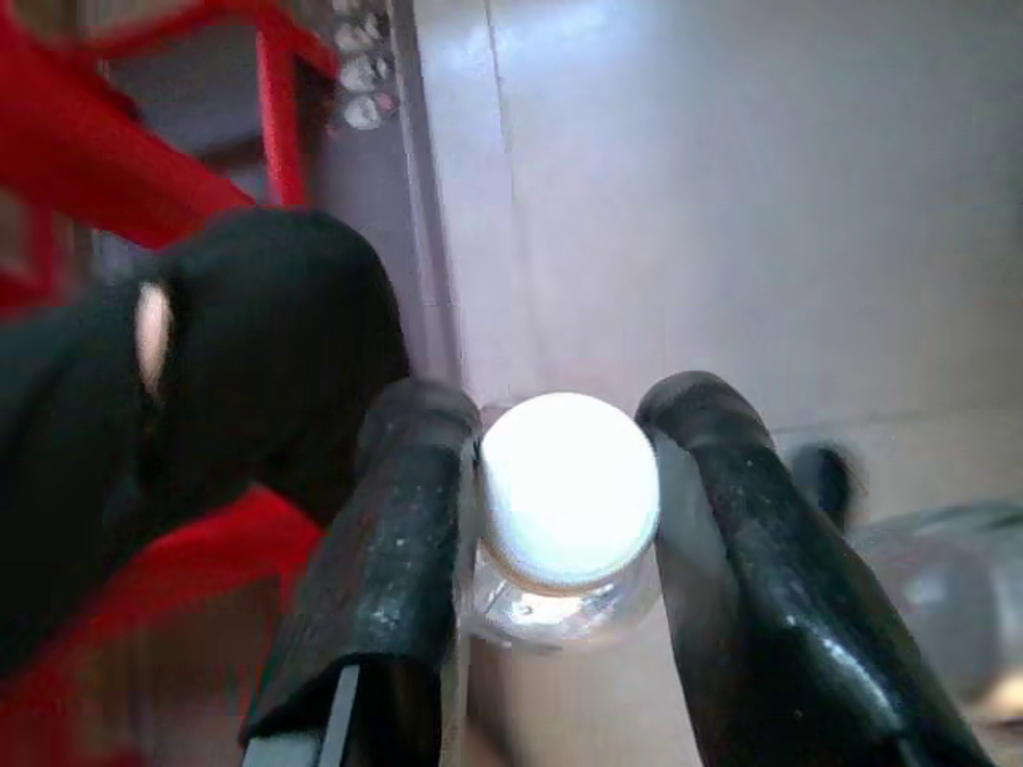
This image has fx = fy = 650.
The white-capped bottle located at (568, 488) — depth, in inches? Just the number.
3.4
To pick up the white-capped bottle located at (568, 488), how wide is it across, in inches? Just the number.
0.9
